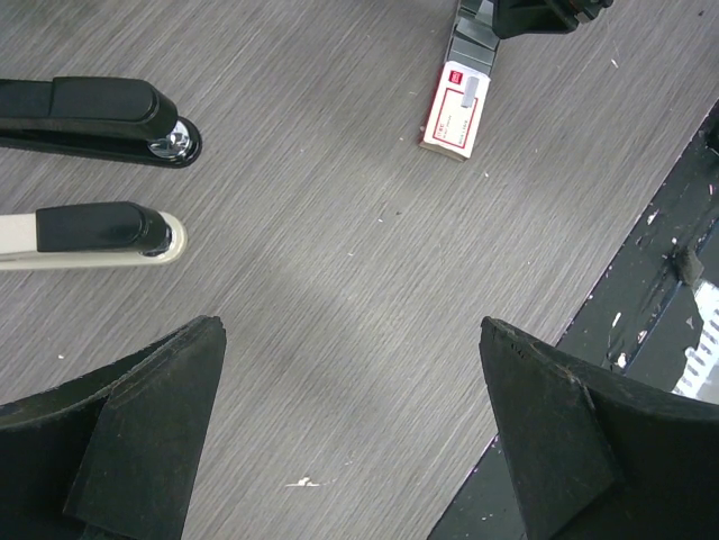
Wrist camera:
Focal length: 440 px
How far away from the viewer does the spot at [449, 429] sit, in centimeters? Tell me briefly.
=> The spot at [449, 429] sits about 33.3 centimetres away.
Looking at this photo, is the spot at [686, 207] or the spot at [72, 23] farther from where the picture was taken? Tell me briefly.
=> The spot at [686, 207], I'd say.
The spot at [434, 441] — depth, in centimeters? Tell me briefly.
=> Close to 33.1 centimetres.
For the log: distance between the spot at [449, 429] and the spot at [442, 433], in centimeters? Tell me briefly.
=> I'd say 0.7 centimetres.
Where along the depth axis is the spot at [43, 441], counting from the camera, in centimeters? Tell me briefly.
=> 6.3 centimetres, roughly.
